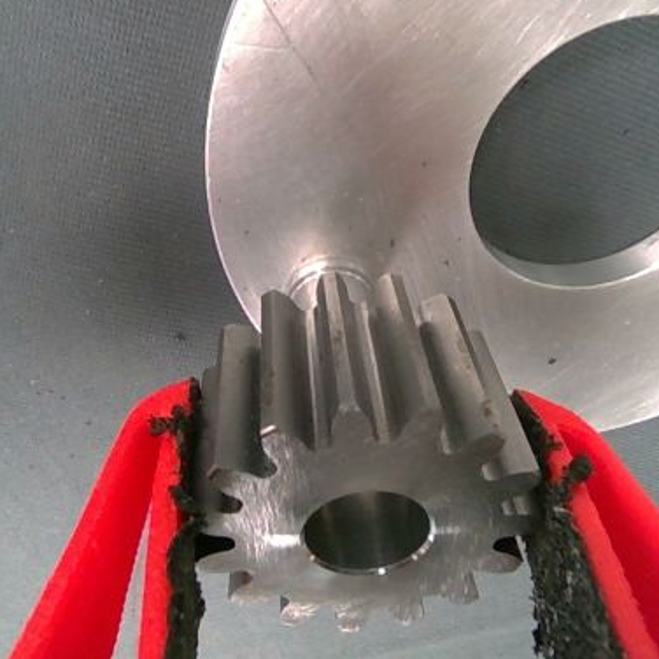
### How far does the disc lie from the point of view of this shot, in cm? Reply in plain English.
10.3 cm or so.

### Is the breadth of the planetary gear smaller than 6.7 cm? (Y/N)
Y

